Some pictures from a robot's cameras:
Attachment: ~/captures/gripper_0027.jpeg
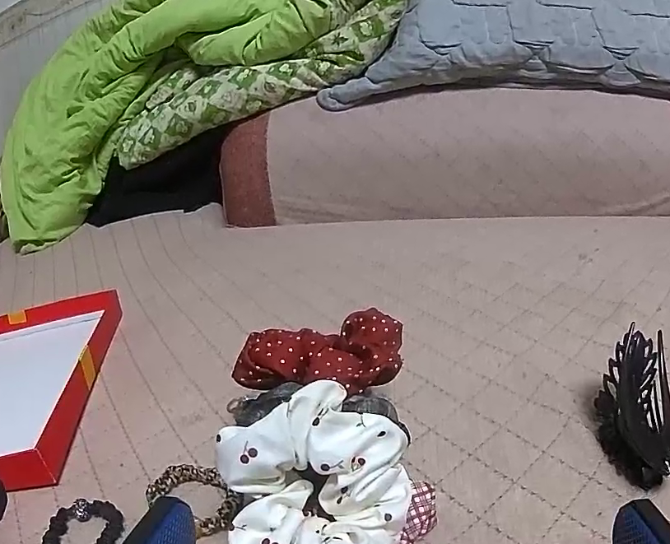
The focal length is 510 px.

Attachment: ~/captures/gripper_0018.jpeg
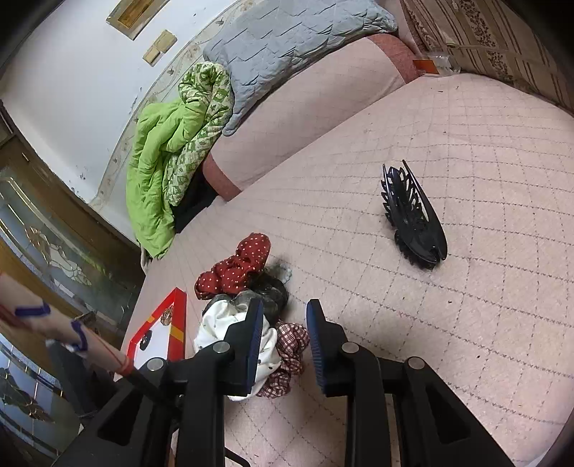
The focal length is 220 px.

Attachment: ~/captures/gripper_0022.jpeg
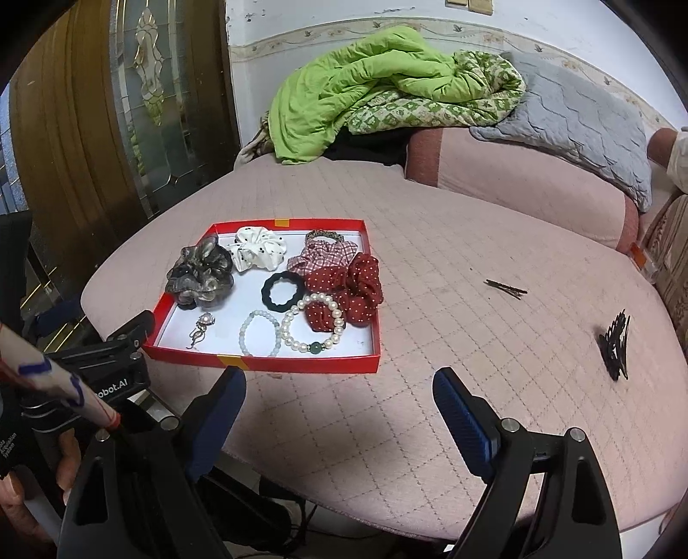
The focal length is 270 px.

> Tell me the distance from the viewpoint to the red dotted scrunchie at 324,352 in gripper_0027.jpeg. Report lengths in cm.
26.0 cm.
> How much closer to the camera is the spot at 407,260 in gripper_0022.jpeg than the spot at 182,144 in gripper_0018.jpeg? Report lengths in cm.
26.8 cm.
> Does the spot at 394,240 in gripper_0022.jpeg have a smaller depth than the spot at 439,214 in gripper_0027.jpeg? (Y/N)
Y.
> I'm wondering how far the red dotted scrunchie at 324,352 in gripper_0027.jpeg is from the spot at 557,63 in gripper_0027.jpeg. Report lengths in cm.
61.2 cm.
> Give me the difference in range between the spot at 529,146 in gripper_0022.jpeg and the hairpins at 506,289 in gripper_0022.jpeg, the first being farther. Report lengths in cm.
16.3 cm.
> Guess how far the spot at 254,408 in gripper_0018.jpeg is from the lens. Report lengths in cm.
17.9 cm.
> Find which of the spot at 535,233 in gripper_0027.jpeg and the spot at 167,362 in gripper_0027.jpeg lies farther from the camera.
The spot at 535,233 in gripper_0027.jpeg.
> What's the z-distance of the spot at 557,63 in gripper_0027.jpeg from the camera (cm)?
64.4 cm.
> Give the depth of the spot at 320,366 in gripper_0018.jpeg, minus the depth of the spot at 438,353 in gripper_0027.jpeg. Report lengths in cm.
-31.1 cm.
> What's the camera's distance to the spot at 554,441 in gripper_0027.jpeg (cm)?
27.7 cm.
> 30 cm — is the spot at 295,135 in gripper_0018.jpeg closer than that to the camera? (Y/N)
N.
